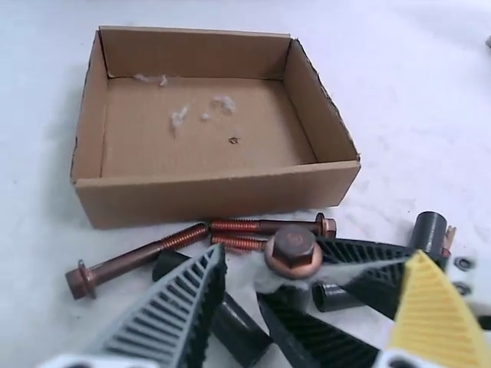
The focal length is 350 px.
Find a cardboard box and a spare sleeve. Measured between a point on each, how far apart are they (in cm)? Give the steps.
Cardboard box: at (215, 196), depth ≈ 19.8 cm
Spare sleeve: at (430, 231), depth ≈ 20.8 cm
Difference across the image ≈ 12.9 cm
Depth difference = 20.8 - 19.8 = 1.0 cm
Total distance = √(difference across the image² + depth difference²) = √(12.9² + 1.0²) = 12.9 cm
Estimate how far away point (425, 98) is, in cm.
29.6
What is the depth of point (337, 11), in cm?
37.4
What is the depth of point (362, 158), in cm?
24.9
